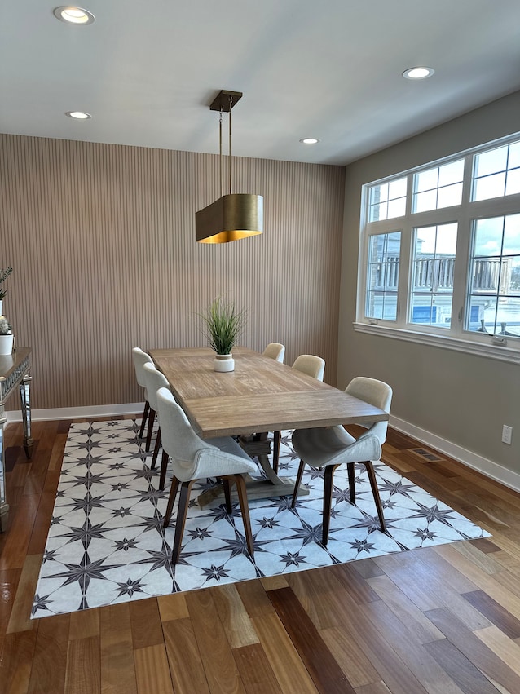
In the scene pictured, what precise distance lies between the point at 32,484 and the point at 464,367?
125 inches

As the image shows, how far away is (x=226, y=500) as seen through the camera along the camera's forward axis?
2812mm

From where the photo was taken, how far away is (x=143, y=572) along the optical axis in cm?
227

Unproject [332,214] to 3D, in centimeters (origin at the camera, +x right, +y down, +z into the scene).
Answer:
(80, -145, 534)

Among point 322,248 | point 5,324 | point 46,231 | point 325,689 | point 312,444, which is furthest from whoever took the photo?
point 322,248

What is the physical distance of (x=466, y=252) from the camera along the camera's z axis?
3.68 metres

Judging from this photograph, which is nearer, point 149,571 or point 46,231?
point 149,571

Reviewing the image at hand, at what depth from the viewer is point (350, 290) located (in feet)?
17.4

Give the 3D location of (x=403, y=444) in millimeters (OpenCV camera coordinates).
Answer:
(1215, 824, 4129)

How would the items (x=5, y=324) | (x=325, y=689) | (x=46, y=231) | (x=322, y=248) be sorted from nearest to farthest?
(x=325, y=689)
(x=5, y=324)
(x=46, y=231)
(x=322, y=248)

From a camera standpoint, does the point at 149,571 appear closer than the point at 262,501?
Yes

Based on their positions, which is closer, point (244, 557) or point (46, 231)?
point (244, 557)

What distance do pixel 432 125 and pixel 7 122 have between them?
3.40 meters

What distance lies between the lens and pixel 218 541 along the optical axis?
2.54 meters

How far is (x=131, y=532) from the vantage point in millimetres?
2609

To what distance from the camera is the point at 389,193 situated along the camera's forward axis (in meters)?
4.70

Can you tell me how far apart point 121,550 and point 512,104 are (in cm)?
360

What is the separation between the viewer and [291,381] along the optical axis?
3.11 m

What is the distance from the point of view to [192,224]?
192 inches

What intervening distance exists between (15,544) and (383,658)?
1.85m

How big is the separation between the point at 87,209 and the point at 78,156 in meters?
0.46

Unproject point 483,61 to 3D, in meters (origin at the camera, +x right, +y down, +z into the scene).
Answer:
(1.24, -1.59, 2.70)

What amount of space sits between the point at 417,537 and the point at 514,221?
85.5 inches
